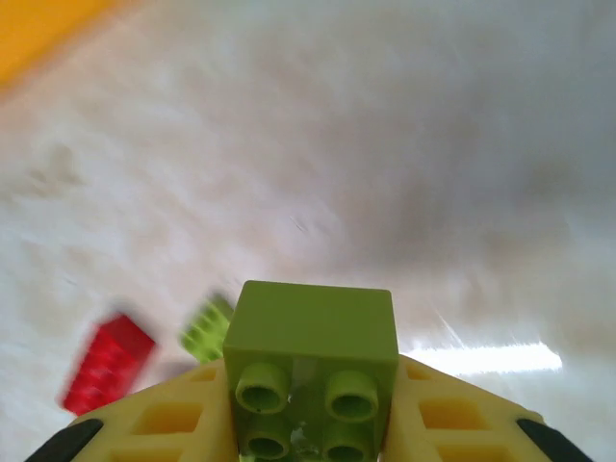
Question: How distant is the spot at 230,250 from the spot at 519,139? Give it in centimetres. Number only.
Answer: 13.5

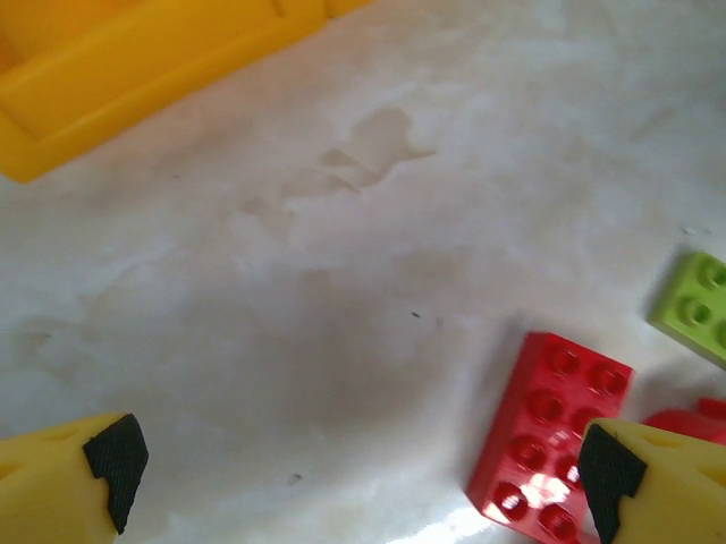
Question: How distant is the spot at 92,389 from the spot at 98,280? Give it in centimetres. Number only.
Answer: 4.0

